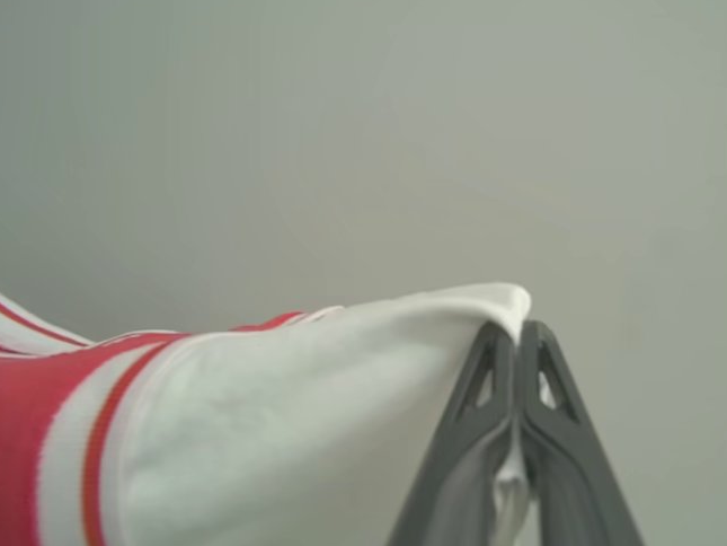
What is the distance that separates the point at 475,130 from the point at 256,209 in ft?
0.554

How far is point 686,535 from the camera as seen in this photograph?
0.350 metres

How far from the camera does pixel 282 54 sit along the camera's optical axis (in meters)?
0.389

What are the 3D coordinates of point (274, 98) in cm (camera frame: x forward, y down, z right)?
(39.8, -11.7, -5.7)

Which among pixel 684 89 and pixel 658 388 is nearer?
pixel 684 89

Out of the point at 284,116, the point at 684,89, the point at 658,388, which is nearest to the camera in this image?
the point at 684,89

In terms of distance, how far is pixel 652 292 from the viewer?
328mm

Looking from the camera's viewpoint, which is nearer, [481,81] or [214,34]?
[481,81]

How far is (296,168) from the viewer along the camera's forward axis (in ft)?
1.322

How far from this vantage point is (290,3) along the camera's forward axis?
380mm

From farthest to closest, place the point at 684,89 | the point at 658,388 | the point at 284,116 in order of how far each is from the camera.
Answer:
the point at 284,116, the point at 658,388, the point at 684,89

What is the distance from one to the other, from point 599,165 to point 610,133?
20 mm

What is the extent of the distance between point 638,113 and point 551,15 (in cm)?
8.0

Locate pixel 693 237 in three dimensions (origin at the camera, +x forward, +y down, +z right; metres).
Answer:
(0.311, -0.023, 0.204)

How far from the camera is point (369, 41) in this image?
0.364 metres

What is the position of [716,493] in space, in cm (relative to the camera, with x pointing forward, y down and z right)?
(33.6, 15.5, 24.1)

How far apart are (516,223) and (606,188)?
62 mm

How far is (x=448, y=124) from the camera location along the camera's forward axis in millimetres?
354

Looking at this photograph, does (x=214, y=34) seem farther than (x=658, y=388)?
Yes

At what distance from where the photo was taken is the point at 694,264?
1.028 ft

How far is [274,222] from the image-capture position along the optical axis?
420 mm

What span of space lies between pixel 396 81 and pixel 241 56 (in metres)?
0.110

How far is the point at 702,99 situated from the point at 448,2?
0.167 metres
